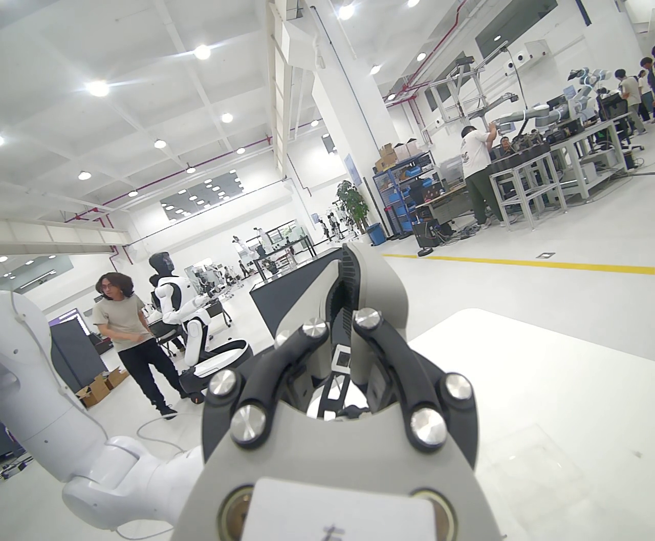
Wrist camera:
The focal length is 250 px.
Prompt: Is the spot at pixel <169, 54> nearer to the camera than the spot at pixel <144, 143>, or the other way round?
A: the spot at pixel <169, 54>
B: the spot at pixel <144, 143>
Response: A

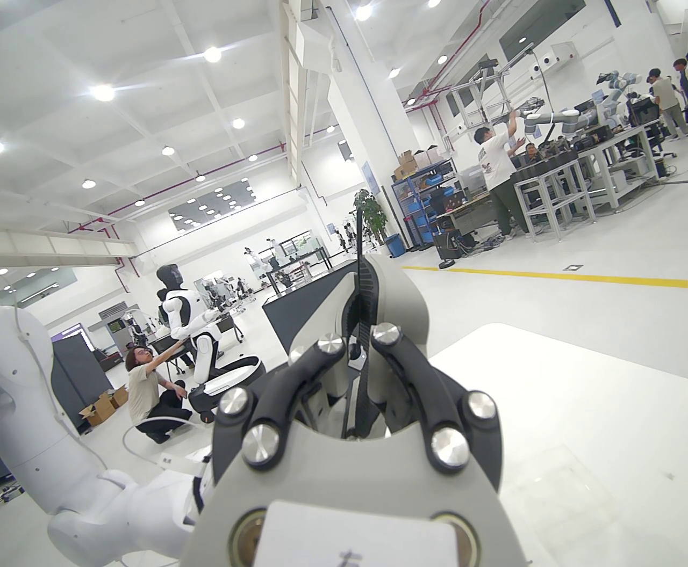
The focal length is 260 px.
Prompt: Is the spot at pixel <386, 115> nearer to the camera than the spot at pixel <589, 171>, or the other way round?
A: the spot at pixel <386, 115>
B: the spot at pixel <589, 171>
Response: B

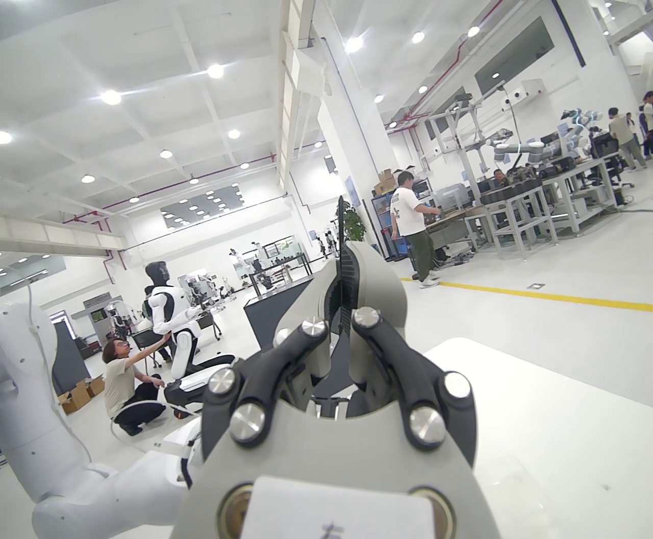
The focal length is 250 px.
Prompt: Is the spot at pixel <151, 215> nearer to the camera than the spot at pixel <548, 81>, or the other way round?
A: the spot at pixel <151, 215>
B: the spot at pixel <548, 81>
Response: B

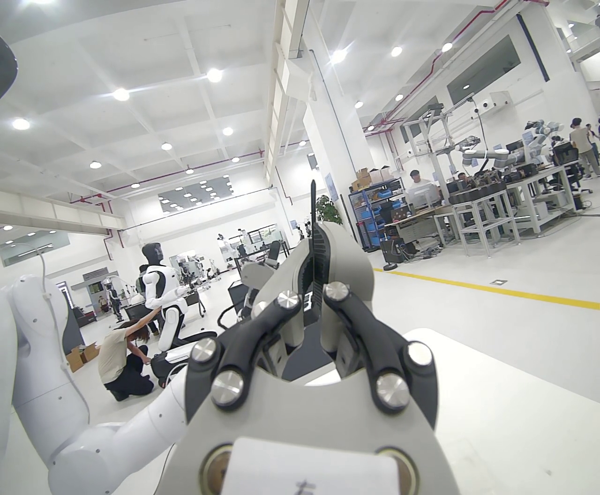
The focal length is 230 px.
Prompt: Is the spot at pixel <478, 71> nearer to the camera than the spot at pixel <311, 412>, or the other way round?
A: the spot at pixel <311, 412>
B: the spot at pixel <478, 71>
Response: A

